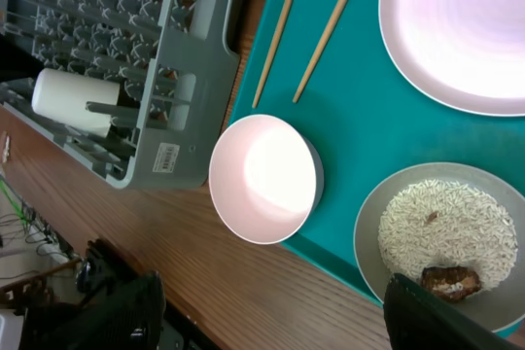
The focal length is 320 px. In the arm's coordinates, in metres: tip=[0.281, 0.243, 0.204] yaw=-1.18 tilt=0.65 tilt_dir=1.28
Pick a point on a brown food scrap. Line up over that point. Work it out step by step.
Brown food scrap: at (453, 282)
Spot straight below the gripper: (392, 207)
Gap right in the image ≈ 0.047 m
Gap up in the image ≈ -0.049 m
Image right, in the arm's axes = (cos(yaw), sin(yaw)) = (cos(-1.18), sin(-1.18)) = (0.381, -0.925)
Image up, in the arm's axes = (-sin(yaw), cos(yaw)) = (0.925, 0.381)
Move = gap right × image right + gap up × image up = 0.047 × (0.381, -0.925) + (-0.049) × (0.925, 0.381) = (-0.027, -0.062) m
Target = tip + move = (0.281, 0.243) + (-0.027, -0.062) = (0.254, 0.181) m
Distance to move = √((-0.027)² + (-0.062)²) = 0.068 m
Lined up before the move (within 0.02 m)? 0.068 ≥ 0.02, so no
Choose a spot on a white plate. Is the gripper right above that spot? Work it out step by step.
White plate: at (490, 53)
Spot straight below the gripper: (392, 207)
Gap right in the image ≈ 0.067 m
Gap up in the image ≈ 0.120 m
Image right, in the arm's axes = (cos(yaw), sin(yaw)) = (cos(-1.18), sin(-1.18)) = (0.381, -0.925)
Image up, in the arm's axes = (-sin(yaw), cos(yaw)) = (0.925, 0.381)
Move = gap right × image right + gap up × image up = 0.067 × (0.381, -0.925) + 0.120 × (0.925, 0.381) = (0.137, -0.016) m
Target = tip + move = (0.281, 0.243) + (0.137, -0.016) = (0.418, 0.227) m
Distance to move = √(0.137² + (-0.016)²) = 0.138 m
Lined up (within 0.02 m)? 0.138 ≥ 0.02, so no
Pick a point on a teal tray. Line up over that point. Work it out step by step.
Teal tray: at (377, 129)
Spot straight below the gripper: (392, 207)
Gap right in the image ≈ -0.016 m
Gap up in the image ≈ 0.067 m
Image right, in the arm's axes = (cos(yaw), sin(yaw)) = (cos(-1.18), sin(-1.18)) = (0.381, -0.925)
Image up, in the arm's axes = (-sin(yaw), cos(yaw)) = (0.925, 0.381)
Move = gap right × image right + gap up × image up = -0.016 × (0.381, -0.925) + 0.067 × (0.925, 0.381) = (0.056, 0.040) m
Target = tip + move = (0.281, 0.243) + (0.056, 0.040) = (0.337, 0.283) m
Distance to move = √(0.056² + 0.040²) = 0.069 m
Lined up before the move (within 0.02 m)? 0.069 ≥ 0.02, so no
